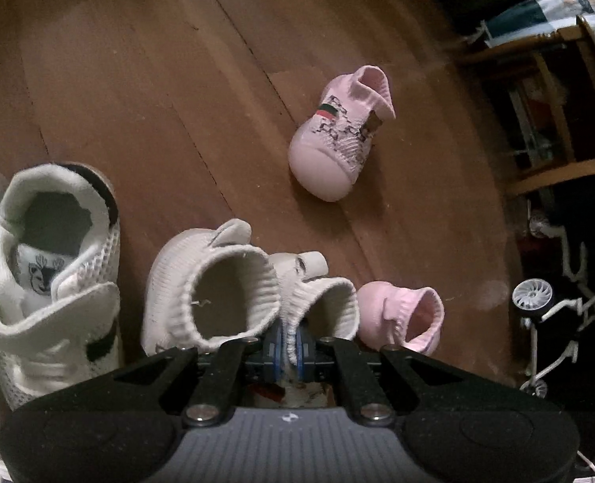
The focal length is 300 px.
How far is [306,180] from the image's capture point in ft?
0.695

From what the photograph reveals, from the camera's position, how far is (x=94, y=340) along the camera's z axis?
100 millimetres

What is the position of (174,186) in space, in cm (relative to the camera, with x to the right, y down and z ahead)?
(-7.3, -3.4, 16.6)

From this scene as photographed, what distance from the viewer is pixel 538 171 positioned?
777mm

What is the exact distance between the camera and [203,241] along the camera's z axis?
13.4cm

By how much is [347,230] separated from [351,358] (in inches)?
6.70

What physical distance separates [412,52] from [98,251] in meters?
0.537

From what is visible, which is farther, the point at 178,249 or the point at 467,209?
the point at 467,209

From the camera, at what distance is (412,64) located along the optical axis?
0.402 meters

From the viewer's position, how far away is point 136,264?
0.485 ft

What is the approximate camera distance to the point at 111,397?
0.192 ft

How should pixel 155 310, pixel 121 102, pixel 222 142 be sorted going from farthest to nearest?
pixel 222 142 > pixel 121 102 > pixel 155 310

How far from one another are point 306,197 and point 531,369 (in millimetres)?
971

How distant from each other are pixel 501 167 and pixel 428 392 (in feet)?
2.789

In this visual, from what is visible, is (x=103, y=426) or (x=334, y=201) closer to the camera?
(x=103, y=426)

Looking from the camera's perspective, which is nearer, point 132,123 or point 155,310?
point 155,310

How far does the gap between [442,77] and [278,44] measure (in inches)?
16.74

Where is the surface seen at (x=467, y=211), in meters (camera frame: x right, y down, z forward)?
(0.284, -0.053, 0.441)

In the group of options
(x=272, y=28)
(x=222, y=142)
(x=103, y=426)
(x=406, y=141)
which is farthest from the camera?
(x=406, y=141)

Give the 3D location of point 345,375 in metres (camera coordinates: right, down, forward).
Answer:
(0.014, 0.037, 0.077)

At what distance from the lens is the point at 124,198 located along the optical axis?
0.147m

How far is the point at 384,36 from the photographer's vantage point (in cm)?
36.3

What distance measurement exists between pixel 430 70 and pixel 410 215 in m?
0.339
